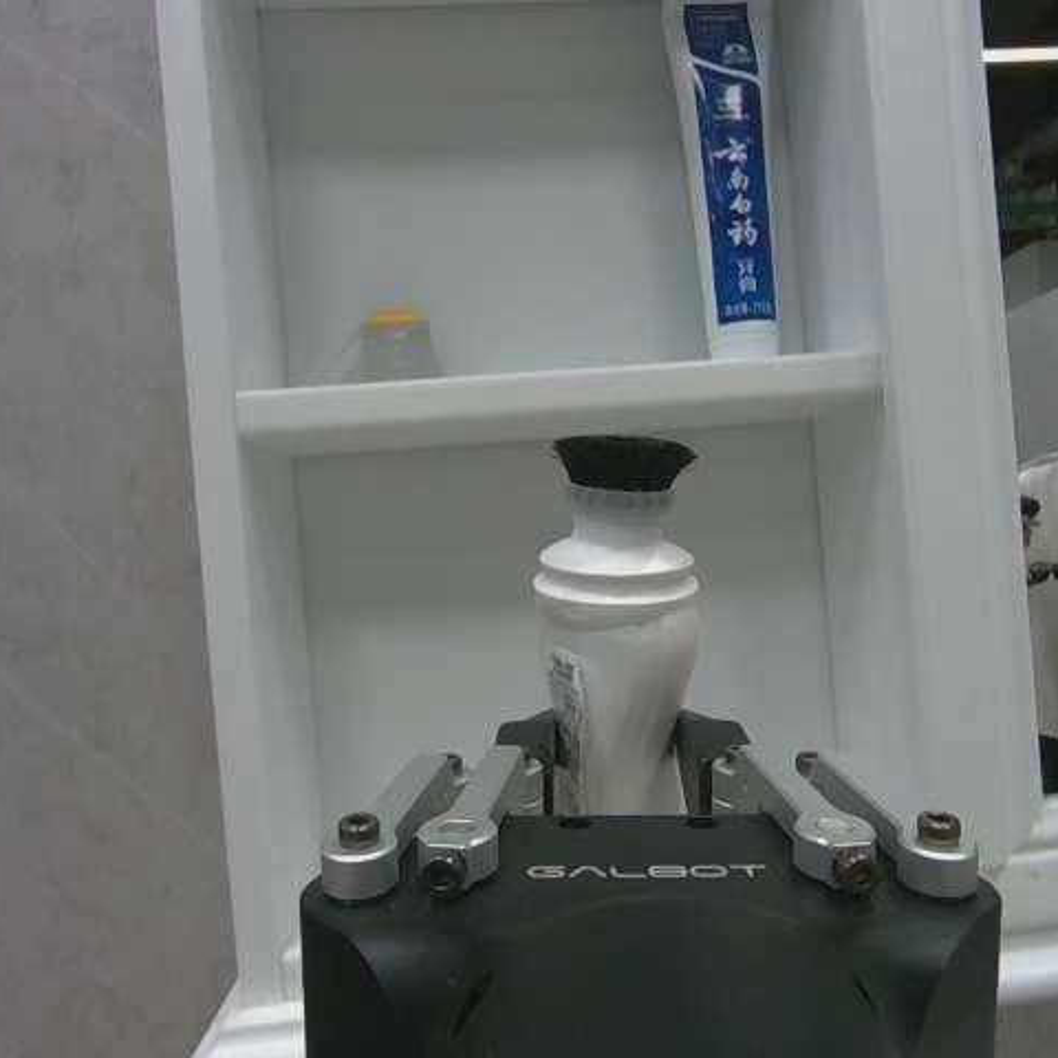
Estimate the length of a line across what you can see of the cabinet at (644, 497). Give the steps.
Physical size ≈ 32.1 cm
Endpoints: (198, 523), (1013, 477)
Size in the image = sqrt((1013 - 198)^2 + (523 - 477)^2) = 816 px
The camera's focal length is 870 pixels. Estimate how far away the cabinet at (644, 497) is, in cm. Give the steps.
Distance = focal length * physical size / size in the image = 870 * 32.1 / 816 = 34.2 cm
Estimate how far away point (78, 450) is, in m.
0.435
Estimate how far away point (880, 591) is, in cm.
37.9
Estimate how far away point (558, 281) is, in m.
0.444
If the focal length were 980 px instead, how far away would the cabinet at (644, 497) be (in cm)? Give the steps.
Distance = focal length * physical size / size in the image = 980 * 32.1 / 816 = 38.6 cm
